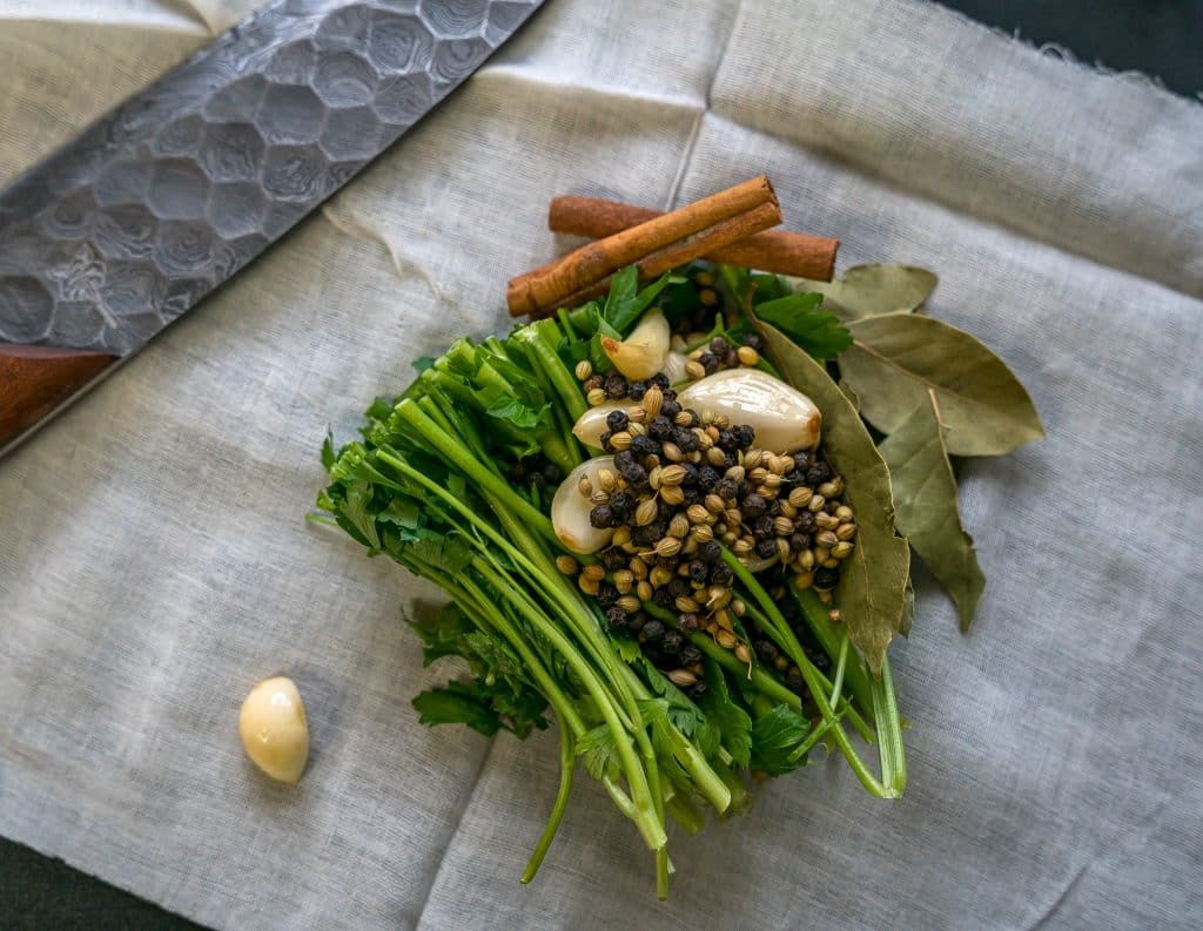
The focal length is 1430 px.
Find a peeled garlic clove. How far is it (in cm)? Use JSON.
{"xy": [758, 406], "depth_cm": 35.2}
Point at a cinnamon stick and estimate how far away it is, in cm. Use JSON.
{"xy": [738, 253], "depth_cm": 37.9}
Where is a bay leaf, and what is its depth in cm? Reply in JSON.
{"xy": [865, 497], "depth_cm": 35.2}
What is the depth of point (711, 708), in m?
0.357
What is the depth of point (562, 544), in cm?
35.3
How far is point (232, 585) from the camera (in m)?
0.401
